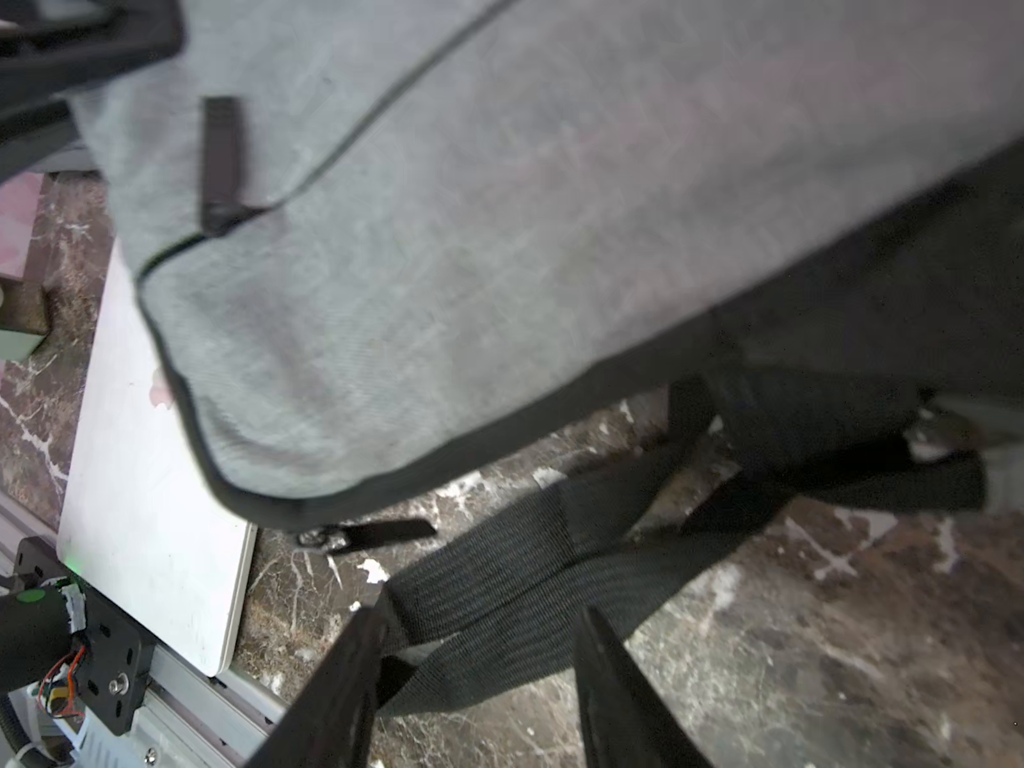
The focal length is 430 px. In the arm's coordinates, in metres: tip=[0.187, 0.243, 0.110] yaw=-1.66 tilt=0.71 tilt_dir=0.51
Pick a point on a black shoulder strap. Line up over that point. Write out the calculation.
Black shoulder strap: at (526, 577)
Going straight down, the gripper lands at: (574, 539)
Error right in the picture ~ -0.021 m
Error up in the picture ~ -0.018 m
Picture right, in the arm's axes = (cos(yaw), sin(yaw)) = (cos(-1.66), sin(-1.66)) = (-0.089, -0.996)
Picture up, in the arm's axes = (-sin(yaw), cos(yaw)) = (0.996, -0.089)
Move = error right * picture right + error up * picture up = -0.021 * (-0.089, -0.996) + (-0.018) * (0.996, -0.089) = (-0.016, 0.023) m
New position = tip + move = (0.187, 0.243) + (-0.016, 0.023) = (0.171, 0.266) m
Distance to move = sqrt((-0.016)**2 + 0.023**2) = 0.028 m
Lined up before the move (within 0.02 m)? 0.028 >= 0.02, so no
